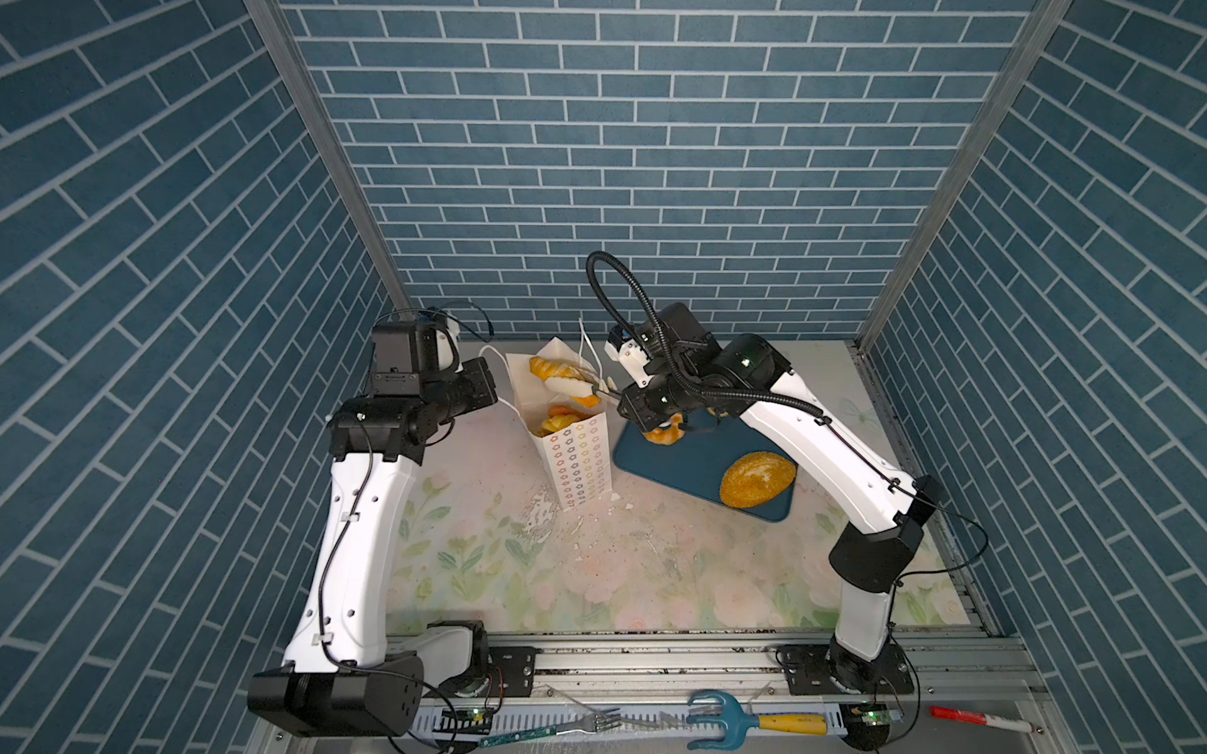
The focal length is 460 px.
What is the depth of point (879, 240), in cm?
105.2
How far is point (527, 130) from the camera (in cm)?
87.2
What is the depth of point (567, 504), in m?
0.91
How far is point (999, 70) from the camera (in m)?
0.80
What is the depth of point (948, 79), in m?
0.81
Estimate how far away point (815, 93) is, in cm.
82.2
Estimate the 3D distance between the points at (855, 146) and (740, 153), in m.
0.22
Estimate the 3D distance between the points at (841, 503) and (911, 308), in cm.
81.7
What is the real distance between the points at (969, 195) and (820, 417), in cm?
76.0
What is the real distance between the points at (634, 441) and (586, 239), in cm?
46.9
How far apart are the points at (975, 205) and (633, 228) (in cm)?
67.1
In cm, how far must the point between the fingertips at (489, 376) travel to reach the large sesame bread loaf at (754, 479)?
54.6
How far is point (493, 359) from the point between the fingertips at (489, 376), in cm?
4.7
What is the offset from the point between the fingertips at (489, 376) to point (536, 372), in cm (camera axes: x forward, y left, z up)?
8.9, -5.6, 0.8
